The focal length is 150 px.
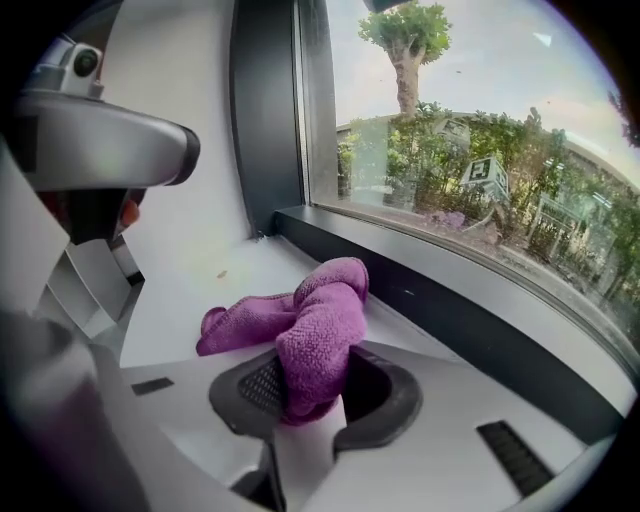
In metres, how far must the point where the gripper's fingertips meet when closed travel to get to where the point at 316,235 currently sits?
0.129

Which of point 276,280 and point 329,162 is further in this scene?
point 329,162

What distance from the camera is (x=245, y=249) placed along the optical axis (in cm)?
27.8

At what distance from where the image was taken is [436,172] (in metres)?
0.138

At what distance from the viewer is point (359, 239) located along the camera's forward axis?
158 mm

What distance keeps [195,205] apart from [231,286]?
183 millimetres

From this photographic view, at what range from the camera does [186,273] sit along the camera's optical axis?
0.221 meters

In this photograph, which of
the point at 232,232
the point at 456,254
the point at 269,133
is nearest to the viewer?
the point at 456,254

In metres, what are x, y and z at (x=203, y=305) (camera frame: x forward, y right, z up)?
(0.161, -0.148, -0.058)

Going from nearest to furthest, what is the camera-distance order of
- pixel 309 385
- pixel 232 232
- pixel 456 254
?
pixel 309 385 → pixel 456 254 → pixel 232 232

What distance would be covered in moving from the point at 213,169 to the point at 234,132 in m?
0.077

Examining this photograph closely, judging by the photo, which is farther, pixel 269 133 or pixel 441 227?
pixel 269 133

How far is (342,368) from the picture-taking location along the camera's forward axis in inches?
2.66

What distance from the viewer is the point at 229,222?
282 millimetres

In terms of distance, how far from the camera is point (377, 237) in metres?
0.162

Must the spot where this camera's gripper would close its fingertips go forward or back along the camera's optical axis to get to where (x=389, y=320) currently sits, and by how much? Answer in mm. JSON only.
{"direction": "forward", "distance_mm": 24}

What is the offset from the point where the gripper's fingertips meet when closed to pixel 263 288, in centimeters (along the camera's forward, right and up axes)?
(7.8, -6.5, 1.7)

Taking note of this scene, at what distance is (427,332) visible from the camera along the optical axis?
0.111m

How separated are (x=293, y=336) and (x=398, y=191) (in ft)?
0.701

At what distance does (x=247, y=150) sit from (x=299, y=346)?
0.955 feet

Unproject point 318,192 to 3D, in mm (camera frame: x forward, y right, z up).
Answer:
(310, -4, 145)

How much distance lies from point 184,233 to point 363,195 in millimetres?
338

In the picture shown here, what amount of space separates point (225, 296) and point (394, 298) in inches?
7.74

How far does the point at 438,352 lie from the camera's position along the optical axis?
0.096 meters

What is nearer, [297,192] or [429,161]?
[429,161]

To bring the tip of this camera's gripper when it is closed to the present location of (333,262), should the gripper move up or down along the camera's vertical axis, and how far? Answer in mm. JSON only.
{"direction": "up", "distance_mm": 51}

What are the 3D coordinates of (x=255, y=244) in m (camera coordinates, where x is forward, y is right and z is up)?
(0.292, -0.131, 0.031)
